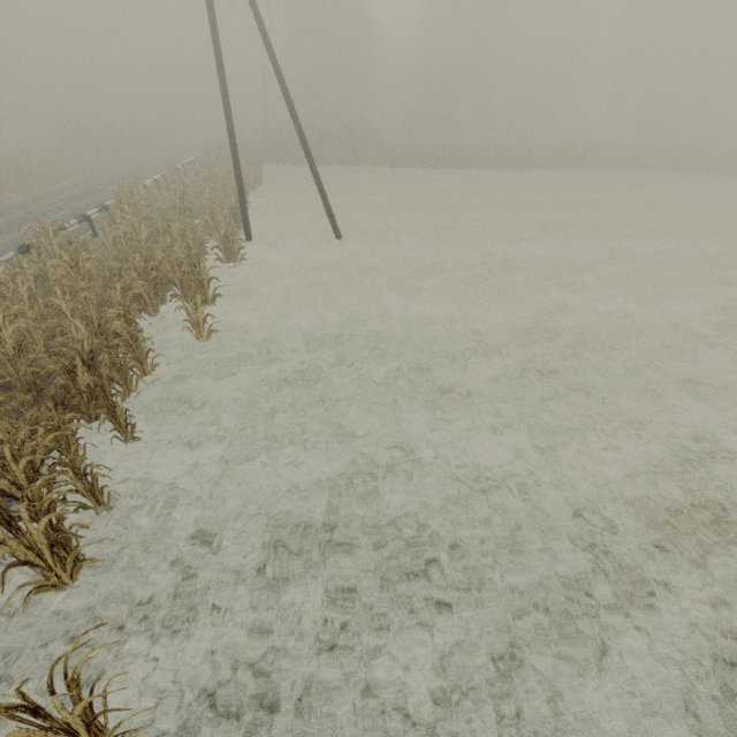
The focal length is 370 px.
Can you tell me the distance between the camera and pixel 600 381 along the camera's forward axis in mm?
8125

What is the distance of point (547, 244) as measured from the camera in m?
16.1

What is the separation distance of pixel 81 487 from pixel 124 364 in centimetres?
278

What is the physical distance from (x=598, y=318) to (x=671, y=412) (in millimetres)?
4047

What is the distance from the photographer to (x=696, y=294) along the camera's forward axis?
11867 mm

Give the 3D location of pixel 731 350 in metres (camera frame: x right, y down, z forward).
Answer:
(9.04, -0.44, 9.16)

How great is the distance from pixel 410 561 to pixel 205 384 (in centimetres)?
556

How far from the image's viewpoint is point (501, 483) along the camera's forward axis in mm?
5891

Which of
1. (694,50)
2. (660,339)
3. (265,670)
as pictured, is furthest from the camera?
(694,50)

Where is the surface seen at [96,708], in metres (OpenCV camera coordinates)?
(-2.67, 3.33, 3.61)

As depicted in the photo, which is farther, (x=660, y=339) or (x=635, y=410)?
(x=660, y=339)

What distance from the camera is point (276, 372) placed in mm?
8328

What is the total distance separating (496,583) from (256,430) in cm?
456

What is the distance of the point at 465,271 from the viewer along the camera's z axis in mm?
13648

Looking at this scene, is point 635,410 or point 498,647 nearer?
point 498,647

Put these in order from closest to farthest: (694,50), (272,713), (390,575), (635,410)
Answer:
1. (272,713)
2. (390,575)
3. (635,410)
4. (694,50)

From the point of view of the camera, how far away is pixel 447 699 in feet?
12.1

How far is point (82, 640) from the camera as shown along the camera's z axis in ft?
13.3

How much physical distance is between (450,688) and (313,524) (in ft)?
8.00

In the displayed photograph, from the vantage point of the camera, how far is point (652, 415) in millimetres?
7238

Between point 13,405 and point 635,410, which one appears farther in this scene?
point 635,410

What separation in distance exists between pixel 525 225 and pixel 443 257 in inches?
266
